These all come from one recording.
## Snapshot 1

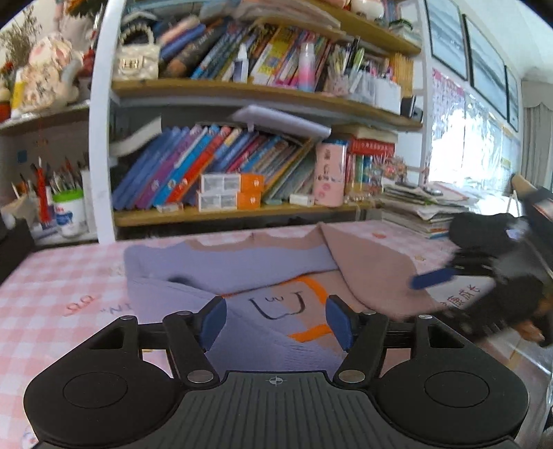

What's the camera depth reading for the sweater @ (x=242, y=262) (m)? 0.363
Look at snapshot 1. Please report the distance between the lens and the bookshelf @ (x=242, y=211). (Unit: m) 0.572
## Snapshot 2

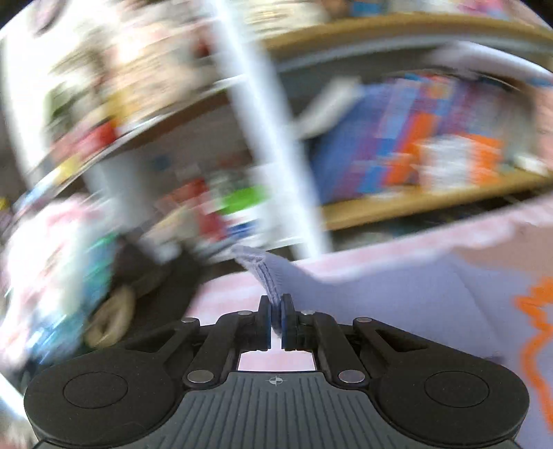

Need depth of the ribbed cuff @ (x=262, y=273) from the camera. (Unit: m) 0.176
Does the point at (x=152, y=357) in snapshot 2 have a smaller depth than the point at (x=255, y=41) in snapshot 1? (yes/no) yes
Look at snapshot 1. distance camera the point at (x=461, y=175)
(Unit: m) 1.439
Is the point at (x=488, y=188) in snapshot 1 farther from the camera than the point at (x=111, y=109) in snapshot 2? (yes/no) yes
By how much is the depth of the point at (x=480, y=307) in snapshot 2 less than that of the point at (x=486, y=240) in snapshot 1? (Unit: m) 0.279
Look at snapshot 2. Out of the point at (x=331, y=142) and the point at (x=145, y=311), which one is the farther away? point at (x=331, y=142)
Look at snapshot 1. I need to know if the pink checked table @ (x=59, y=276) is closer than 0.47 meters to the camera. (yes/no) yes
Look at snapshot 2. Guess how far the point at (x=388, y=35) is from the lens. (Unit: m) 0.315
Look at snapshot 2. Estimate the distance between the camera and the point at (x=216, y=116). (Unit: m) 0.580
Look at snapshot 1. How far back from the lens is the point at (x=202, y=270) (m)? 0.337
